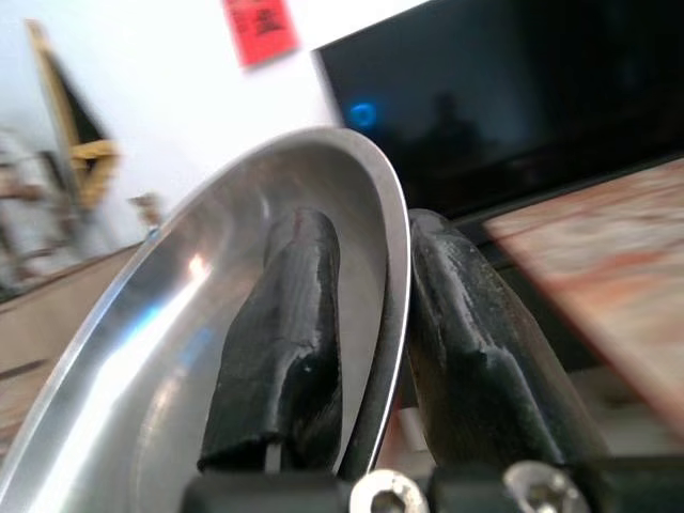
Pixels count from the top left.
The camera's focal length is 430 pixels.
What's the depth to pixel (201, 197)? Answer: Maybe 20.1 centimeters.
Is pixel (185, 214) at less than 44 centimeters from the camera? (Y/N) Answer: Y
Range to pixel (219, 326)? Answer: 19.7 centimeters or so.
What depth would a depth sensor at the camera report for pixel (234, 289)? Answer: Depth: 20.0 centimeters.
